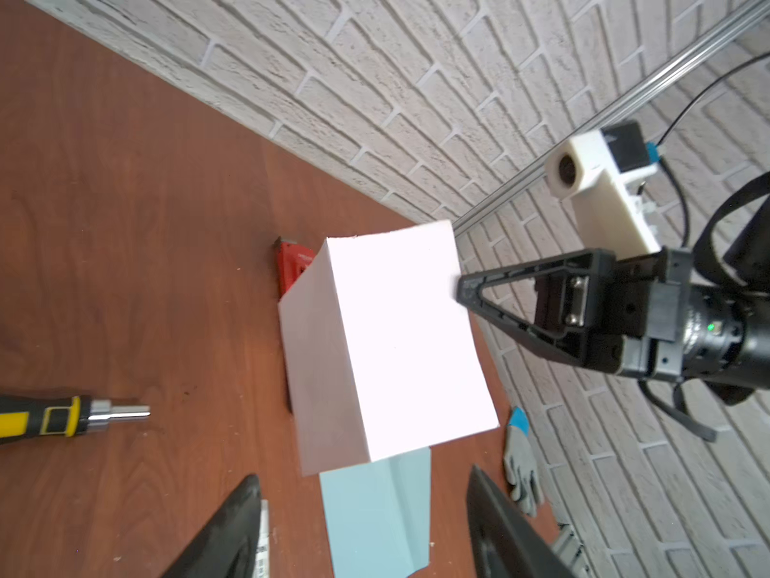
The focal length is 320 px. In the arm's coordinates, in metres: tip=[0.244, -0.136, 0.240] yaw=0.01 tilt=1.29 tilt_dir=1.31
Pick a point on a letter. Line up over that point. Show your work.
Letter: pixel (402, 340)
Going straight down, the gripper lands at: (133, 558)
Offset right in the picture: about 0.057 m
Offset up in the picture: about 0.088 m
Picture right, in the arm's axes = (cos(yaw), sin(yaw)) = (cos(0.01), sin(0.01)) = (1.000, 0.010)
Picture up, in the arm's axes = (-sin(yaw), cos(yaw)) = (-0.010, 1.000)
Move = offset right * picture right + offset up * picture up = 0.057 * (1.000, 0.010) + 0.088 * (-0.010, 1.000) = (0.056, 0.089) m
Goal = tip + move = (0.244, -0.136) + (0.056, 0.089) = (0.300, -0.047) m
Length of the move = sqrt(0.056^2 + 0.089^2) = 0.105 m
Lined up to begin with (within 0.02 m)? 0.105 >= 0.02, so no
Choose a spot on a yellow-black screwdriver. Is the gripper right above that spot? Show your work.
Yellow-black screwdriver: pixel (12, 422)
Going straight down, the gripper lands at: (133, 558)
Offset right in the picture: about -0.095 m
Offset up in the picture: about 0.056 m
Picture right, in the arm's axes = (cos(yaw), sin(yaw)) = (cos(0.01), sin(0.01)) = (1.000, 0.010)
Picture up, in the arm's axes = (-sin(yaw), cos(yaw)) = (-0.010, 1.000)
Move = offset right * picture right + offset up * picture up = -0.095 * (1.000, 0.010) + 0.056 * (-0.010, 1.000) = (-0.096, 0.055) m
Goal = tip + move = (0.244, -0.136) + (-0.096, 0.055) = (0.148, -0.081) m
Length of the move = sqrt((-0.096)^2 + 0.055^2) = 0.111 m
Lined up (within 0.02 m)? 0.111 >= 0.02, so no
